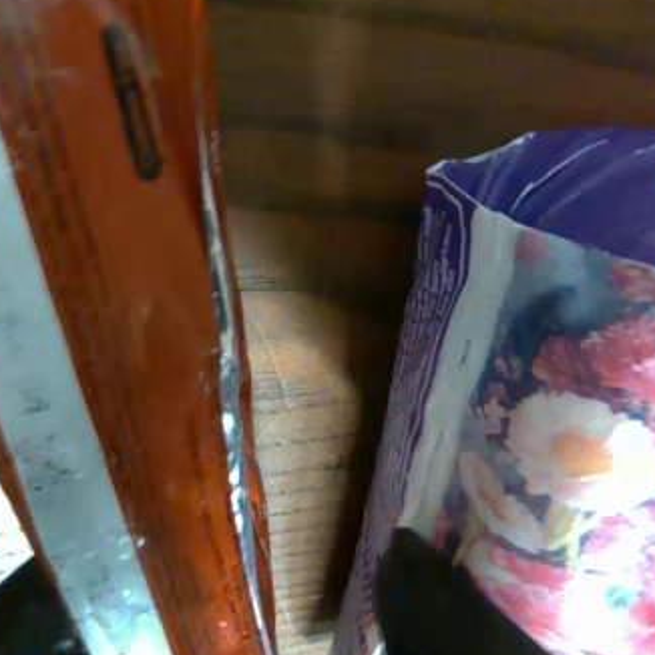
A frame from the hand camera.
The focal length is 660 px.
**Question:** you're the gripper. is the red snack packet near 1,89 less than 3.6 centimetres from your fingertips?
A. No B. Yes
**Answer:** A

